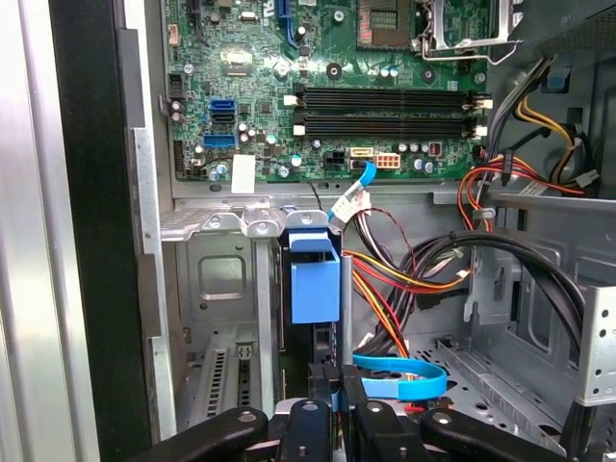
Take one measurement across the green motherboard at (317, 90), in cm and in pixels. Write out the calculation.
Physical span ~ 24.3 cm
Opposite edges: (167, 90), (484, 90)
Apparent span = 484 - 167 = 317 px
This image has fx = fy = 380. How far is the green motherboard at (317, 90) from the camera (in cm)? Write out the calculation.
Depth = focal length * physical span / apparent span = 380 * 24.3 / 317 = 29.1 cm
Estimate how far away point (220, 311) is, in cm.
31.3
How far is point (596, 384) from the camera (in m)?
0.18
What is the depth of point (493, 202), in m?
0.29
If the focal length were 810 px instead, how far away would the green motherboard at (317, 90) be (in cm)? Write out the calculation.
Depth = focal length * physical span / apparent span = 810 * 24.3 / 317 = 62.1 cm
